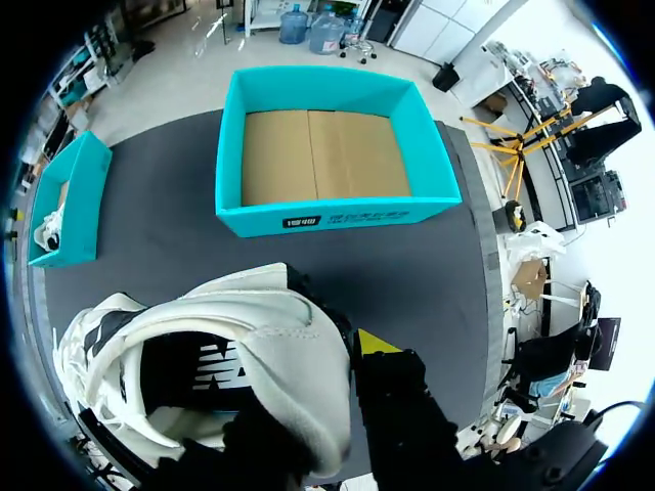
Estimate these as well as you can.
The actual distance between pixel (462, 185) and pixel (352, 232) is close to 36 cm.
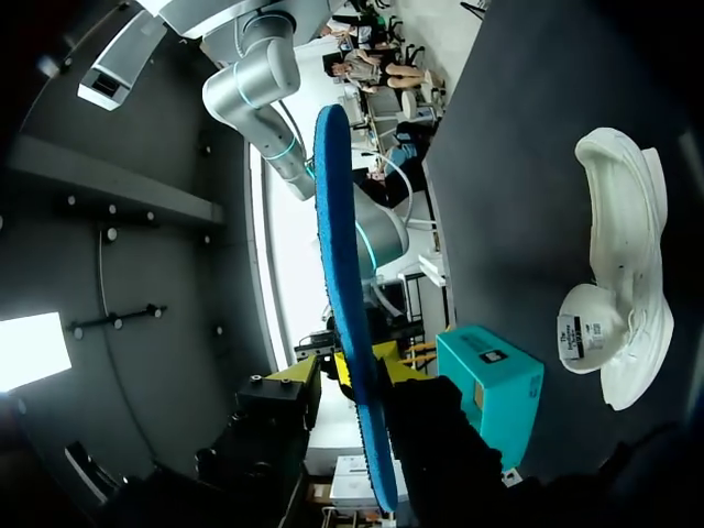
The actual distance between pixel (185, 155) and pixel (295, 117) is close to 189 cm.
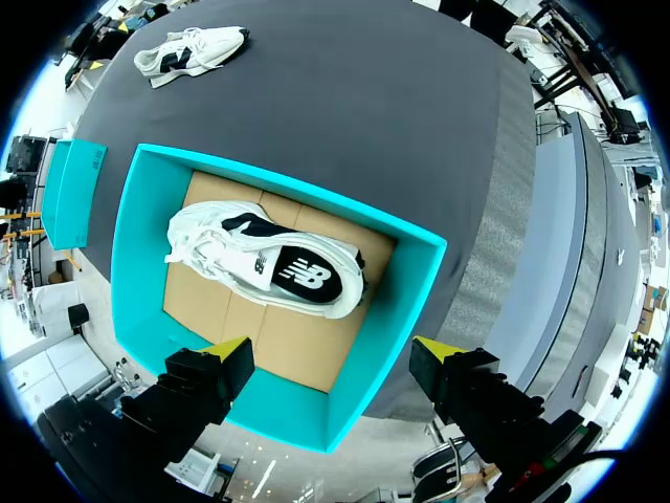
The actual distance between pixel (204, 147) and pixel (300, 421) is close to 47 cm.
